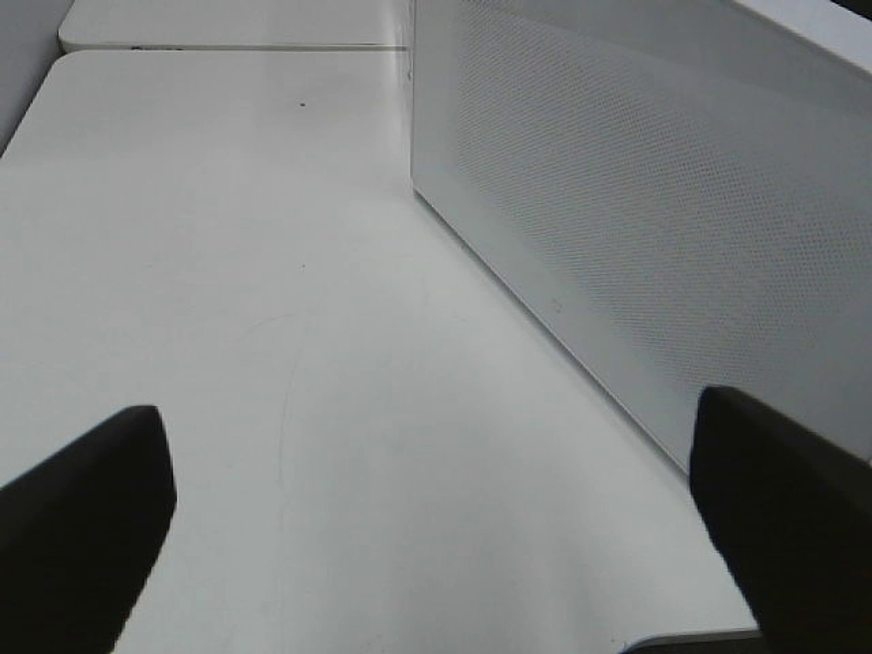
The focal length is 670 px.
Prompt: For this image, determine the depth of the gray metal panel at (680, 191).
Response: 31.3cm

